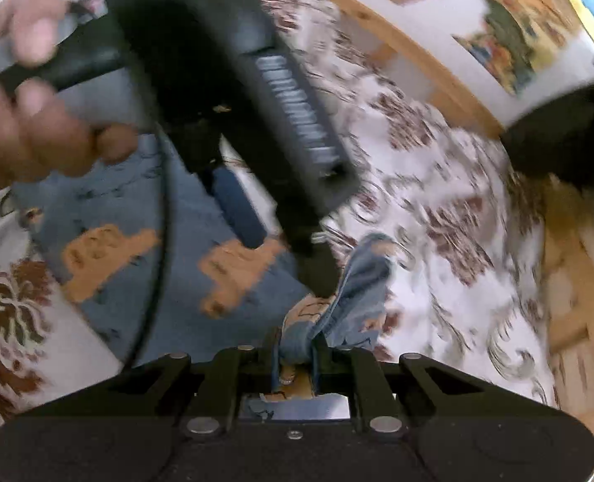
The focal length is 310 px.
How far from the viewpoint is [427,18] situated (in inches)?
24.58

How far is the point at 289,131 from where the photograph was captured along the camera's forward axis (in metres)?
0.08

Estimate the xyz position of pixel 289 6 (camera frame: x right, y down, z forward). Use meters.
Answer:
(-0.015, -0.507, 0.531)

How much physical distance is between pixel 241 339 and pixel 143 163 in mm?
176

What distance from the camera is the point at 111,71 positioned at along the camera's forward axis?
82mm

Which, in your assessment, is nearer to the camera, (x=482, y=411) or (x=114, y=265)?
(x=482, y=411)

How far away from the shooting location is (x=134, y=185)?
0.23m

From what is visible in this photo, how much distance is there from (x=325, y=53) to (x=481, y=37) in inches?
18.19

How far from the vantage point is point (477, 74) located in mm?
657

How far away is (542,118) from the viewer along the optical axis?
0.47 m

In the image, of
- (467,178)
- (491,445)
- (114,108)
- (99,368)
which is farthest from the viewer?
(467,178)

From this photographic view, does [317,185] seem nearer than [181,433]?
No

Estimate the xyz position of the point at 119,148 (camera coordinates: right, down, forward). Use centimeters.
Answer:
(-6.5, -3.5, 9.9)

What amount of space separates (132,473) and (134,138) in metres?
0.11

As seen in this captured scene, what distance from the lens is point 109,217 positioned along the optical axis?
208 millimetres

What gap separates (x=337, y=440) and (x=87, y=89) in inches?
4.84

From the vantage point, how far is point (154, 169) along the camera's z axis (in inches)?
9.92

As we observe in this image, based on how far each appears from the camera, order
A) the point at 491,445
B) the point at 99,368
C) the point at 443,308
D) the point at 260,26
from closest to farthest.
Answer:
the point at 491,445 < the point at 260,26 < the point at 99,368 < the point at 443,308

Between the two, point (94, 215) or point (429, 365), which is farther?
point (94, 215)

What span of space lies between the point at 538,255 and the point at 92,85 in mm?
702

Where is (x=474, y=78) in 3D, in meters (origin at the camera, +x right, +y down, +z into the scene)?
(0.483, -0.452, 0.666)

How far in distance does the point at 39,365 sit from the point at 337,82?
58.0cm

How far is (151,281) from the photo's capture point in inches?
7.85
